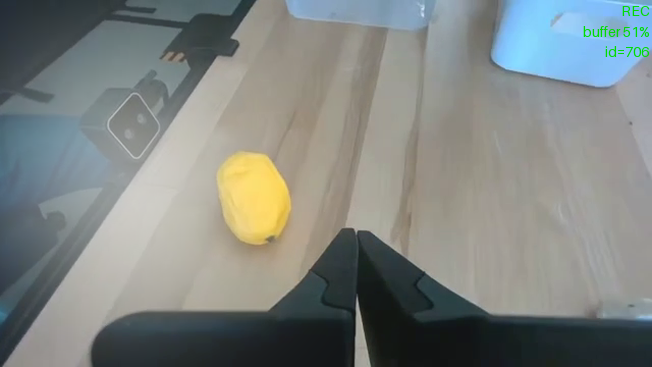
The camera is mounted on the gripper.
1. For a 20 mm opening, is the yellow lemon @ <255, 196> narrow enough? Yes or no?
no
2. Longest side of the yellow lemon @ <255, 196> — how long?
Somewhere around 66 mm.
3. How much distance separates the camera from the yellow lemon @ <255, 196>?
Roughly 214 mm from the viewpoint.
